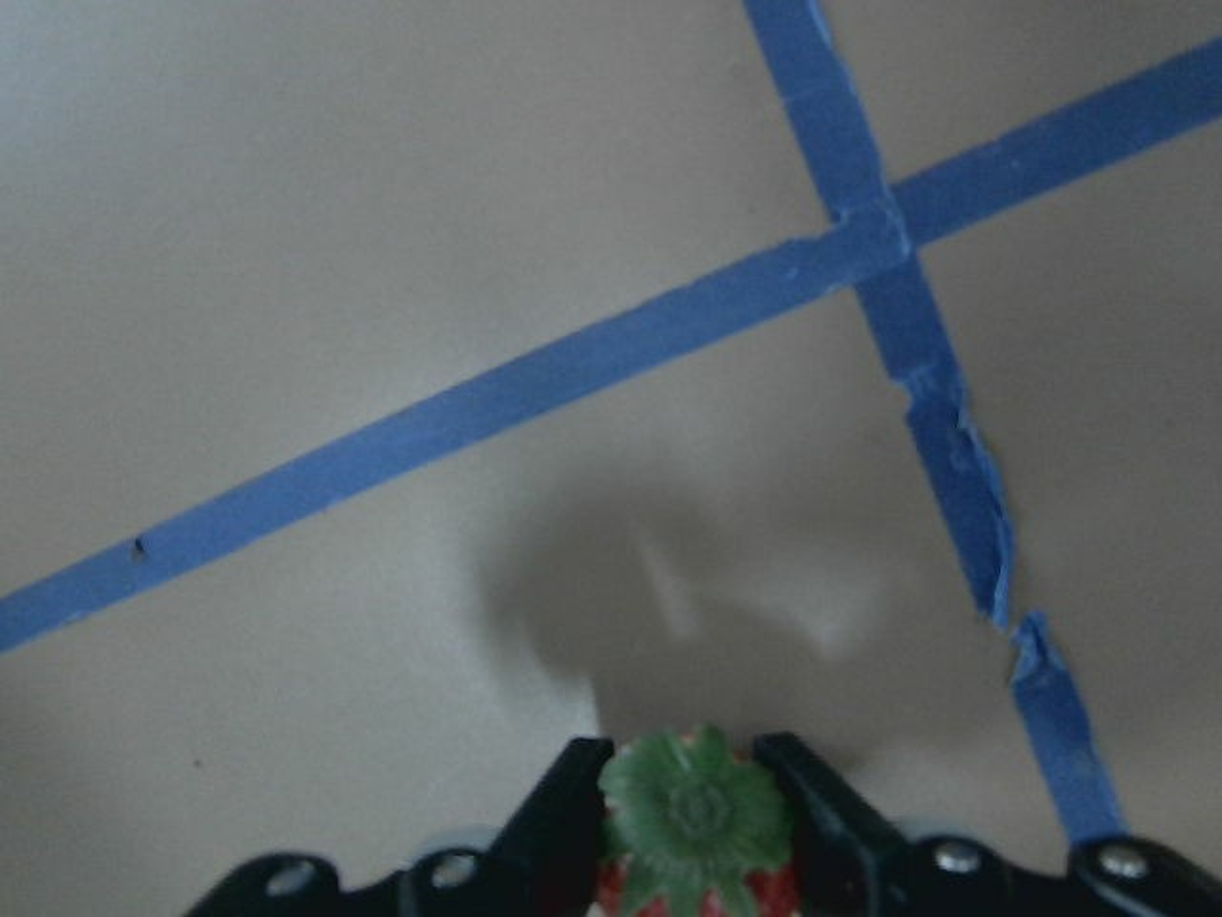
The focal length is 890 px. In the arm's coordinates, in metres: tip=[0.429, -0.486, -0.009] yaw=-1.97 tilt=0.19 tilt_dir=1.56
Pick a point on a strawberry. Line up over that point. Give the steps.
Strawberry: at (697, 826)
Where the gripper would land: (681, 781)
Error right in the picture ≈ 0.006 m
Error up in the picture ≈ 0.010 m (measured parallel to the ground, though from here the point appears below the landing spot)
Picture right, in the arm's axes = (cos(yaw), sin(yaw)) = (cos(-1.97), sin(-1.97)) = (-0.389, -0.921)
Picture up, in the arm's axes = (-sin(yaw), cos(yaw)) = (0.921, -0.389)
Move = error right × picture right + error up × picture up = 0.006 × (-0.389, -0.921) + 0.010 × (0.921, -0.389) = (0.007, -0.009) m
Goal = tip + move = (0.429, -0.486) + (0.007, -0.009) = (0.436, -0.495) m
Length of the move = √(0.007² + (-0.009)²) = 0.011 m
Already lined up (within 0.02 m)? 0.011 < 0.02, so yes
